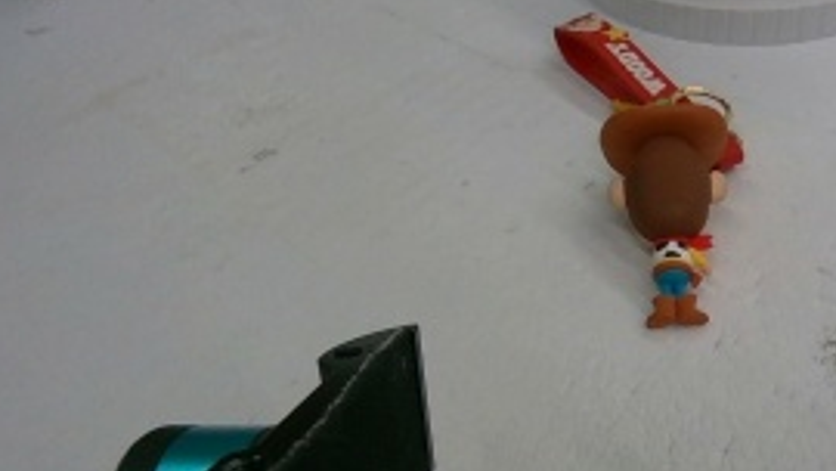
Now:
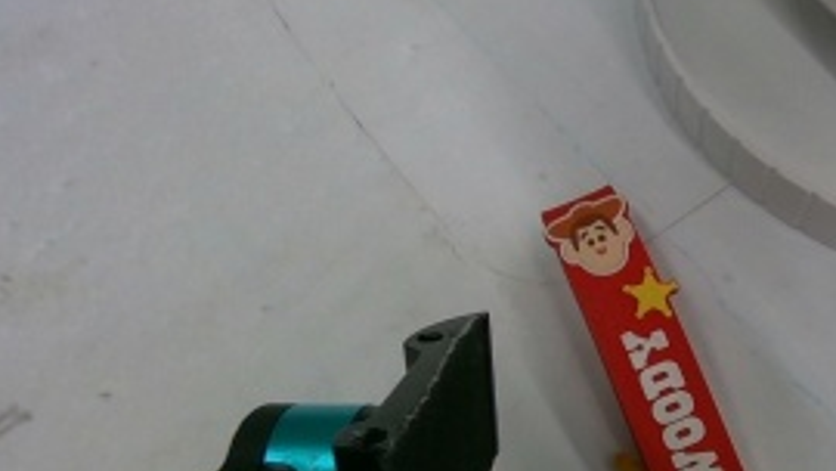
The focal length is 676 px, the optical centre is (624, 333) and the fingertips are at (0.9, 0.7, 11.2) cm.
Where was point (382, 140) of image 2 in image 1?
[455, 40]
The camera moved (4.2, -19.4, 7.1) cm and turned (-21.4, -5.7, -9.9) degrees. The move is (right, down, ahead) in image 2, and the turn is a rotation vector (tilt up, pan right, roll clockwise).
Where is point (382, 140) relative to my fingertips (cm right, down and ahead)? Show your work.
Same point in image 1: (455, 40)
Lens distortion: small
Corrected for the turn = (455, 40) rotated by (21.4, 5.7, 9.9) degrees = (579, -357)
Disparity in y = -357 − 140 = -497 px
Pixels from centre = -357 − 333 = -690 px
Depth = (focal length × move down − pixels from centre × move ahead) / disparity = (676 × (-19.4) − (-690) × 7.1) / (-497) = (-13114.4 − (-4899)) / (-497) = -8215.4 / (-497) = 16.5 cm
Right of the camera = (x − centre x) × depth / focal length = (382 − 624) × 16.5 / 676 = -5.9 cm
Down from the camera = (y − centre y) × depth / focal length = (140 − 333) × 16.5 / 676 = -4.7 cm
From the fingertips = (right, down, depth) − fingertips = (-5.9, -4.7, 16.5) − (0.9, 0.7, 11.2) = (-6.8, -5.4, 5.3) cm
Between the fingers? no
